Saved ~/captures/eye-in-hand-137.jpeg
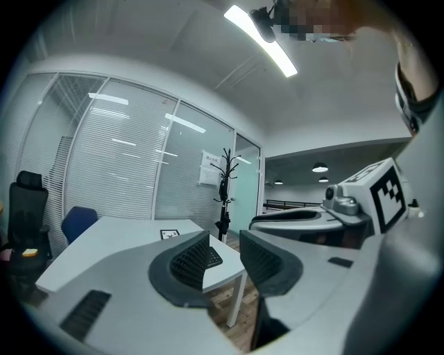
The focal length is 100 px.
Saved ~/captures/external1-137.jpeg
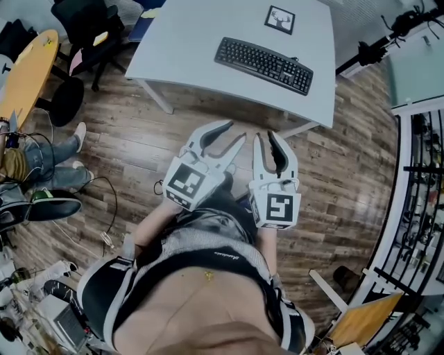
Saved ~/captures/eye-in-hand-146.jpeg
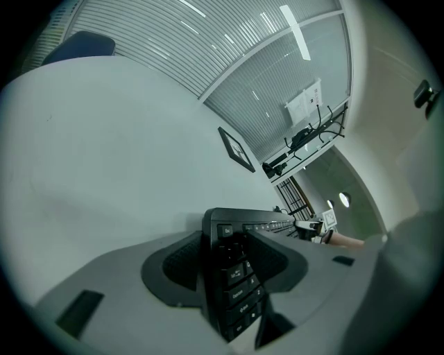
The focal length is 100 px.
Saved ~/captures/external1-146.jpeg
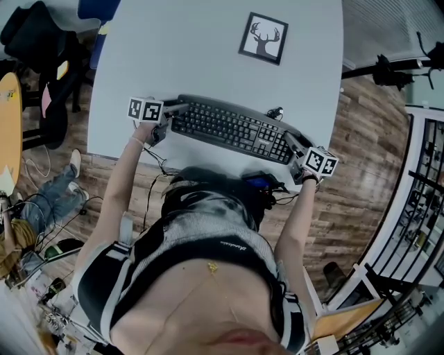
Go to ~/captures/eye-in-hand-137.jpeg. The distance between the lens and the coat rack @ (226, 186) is 4 feet.
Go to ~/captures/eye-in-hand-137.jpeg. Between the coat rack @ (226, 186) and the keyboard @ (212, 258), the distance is 3 feet.
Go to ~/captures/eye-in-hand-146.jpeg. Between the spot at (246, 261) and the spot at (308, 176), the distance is 20 feet.
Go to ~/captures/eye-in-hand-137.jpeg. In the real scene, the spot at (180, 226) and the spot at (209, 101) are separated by 6 feet, point to point.
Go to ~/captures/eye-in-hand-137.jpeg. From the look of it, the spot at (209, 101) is 5 feet from the camera.
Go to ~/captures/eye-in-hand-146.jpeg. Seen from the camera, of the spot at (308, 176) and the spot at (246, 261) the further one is the spot at (308, 176).
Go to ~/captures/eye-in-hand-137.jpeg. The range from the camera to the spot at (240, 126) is 7 feet.
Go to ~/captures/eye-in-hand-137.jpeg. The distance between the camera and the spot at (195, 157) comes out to 5 feet.
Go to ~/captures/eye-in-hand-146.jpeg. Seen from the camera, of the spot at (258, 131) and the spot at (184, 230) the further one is the spot at (258, 131).
